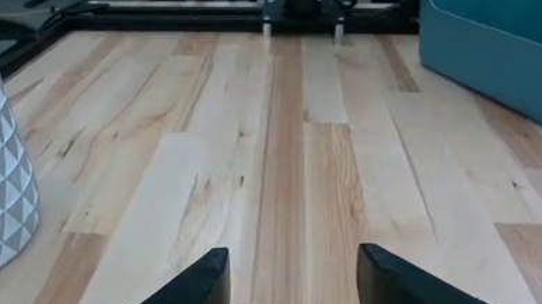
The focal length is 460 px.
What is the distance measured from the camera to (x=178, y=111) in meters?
0.47

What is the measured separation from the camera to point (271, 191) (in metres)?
0.35

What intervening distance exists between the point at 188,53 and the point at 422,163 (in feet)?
1.20

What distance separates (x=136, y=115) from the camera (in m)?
0.47

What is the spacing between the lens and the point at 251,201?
343 millimetres

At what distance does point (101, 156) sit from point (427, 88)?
363mm

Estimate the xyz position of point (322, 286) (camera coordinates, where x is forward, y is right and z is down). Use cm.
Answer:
(27.1, 3.1, 8.2)

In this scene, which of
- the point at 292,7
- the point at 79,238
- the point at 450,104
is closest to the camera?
the point at 79,238

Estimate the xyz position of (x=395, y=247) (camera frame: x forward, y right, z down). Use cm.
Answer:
(30.3, 8.3, 6.4)

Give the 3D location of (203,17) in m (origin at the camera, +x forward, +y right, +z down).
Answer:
(0.725, -0.107, -0.210)

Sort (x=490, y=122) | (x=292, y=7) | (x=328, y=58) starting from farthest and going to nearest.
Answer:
(x=292, y=7) > (x=328, y=58) > (x=490, y=122)

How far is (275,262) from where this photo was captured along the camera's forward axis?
288 millimetres

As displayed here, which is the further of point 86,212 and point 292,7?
point 292,7

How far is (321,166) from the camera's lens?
1.274 ft

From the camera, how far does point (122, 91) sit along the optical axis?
51.7 centimetres

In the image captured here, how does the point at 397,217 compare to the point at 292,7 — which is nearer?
the point at 397,217

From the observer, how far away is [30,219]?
0.29 m

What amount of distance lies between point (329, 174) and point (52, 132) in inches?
10.58

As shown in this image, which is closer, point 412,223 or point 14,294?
point 14,294

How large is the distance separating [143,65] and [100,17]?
202 millimetres

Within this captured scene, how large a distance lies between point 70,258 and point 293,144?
0.21 meters

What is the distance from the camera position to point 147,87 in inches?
20.71

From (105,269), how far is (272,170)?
6.25 inches
